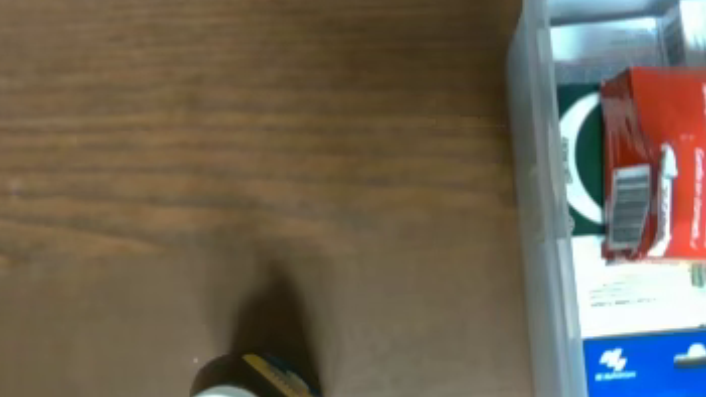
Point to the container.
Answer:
(537, 194)

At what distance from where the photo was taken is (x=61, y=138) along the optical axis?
33.0 centimetres

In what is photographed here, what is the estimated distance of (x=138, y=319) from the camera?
313 mm

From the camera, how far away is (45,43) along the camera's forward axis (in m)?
0.339

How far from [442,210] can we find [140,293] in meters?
0.150

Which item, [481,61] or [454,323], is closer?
[454,323]

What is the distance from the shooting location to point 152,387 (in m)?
0.307

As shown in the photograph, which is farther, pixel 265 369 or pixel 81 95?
pixel 81 95

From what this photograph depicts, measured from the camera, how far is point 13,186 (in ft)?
1.073

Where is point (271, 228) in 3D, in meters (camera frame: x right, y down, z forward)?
(-0.039, 0.015, 0.317)

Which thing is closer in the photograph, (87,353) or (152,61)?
(87,353)

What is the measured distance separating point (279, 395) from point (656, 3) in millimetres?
230

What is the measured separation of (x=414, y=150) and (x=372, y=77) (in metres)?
0.042

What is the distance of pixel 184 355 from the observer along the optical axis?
0.309m

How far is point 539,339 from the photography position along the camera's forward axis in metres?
0.296

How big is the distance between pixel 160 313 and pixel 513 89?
19.9cm

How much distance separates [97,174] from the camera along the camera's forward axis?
32.6 cm

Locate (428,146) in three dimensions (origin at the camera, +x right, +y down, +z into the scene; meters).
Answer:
(0.037, -0.025, 0.320)
